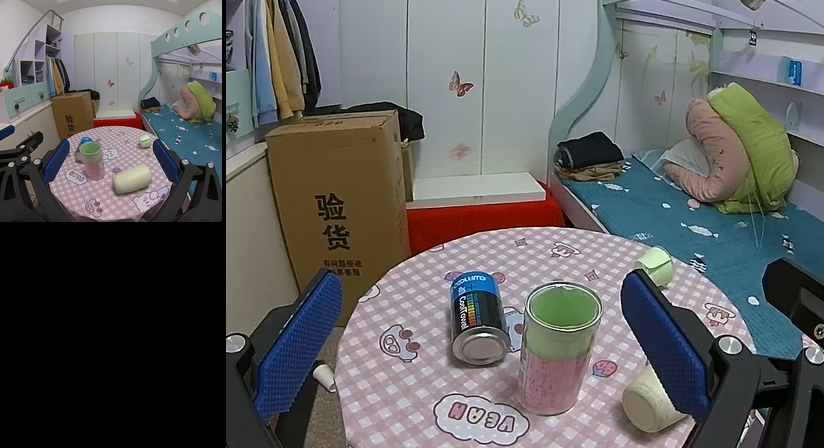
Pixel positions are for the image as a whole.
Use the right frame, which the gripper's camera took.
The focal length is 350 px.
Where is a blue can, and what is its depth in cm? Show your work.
Position in the image: (477, 318)
Edges: (451, 319), (506, 318)
Size in the image = sqrt((506 - 451)**2 + (319 - 318)**2) = 55 px
Actual size ~ 6.2 cm
Distance from the camera = focal length * actual size / size in the image = 350 * 6.2 / 55 = 39.5 cm
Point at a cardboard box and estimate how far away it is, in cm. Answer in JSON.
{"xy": [339, 197], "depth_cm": 112.7}
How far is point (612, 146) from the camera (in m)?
1.723
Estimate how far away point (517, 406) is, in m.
0.308
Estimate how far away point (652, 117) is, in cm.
196.5
